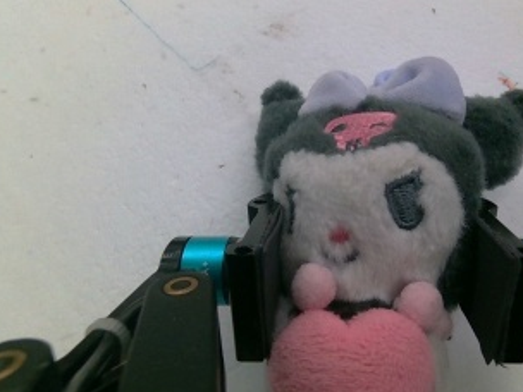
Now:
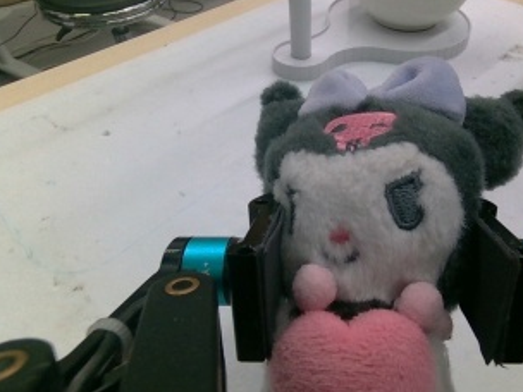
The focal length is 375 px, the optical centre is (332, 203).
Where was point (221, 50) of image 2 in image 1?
out of view
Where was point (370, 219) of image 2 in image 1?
moved
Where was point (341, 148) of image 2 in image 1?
moved
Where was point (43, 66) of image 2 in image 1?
out of view
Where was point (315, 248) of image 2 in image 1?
moved
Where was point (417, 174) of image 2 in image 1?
moved
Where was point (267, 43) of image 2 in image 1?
out of view
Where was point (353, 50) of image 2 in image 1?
out of view
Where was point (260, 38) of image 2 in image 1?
out of view
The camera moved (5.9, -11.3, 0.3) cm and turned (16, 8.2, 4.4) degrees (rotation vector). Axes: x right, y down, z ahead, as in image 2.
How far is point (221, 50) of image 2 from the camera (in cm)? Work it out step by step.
In image 1: out of view, so can't triangulate
Depth by eye ≈ 39.5 cm
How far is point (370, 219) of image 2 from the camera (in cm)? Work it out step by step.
In image 1: it moved, so can't triangulate
Depth by eye ≈ 7.8 cm
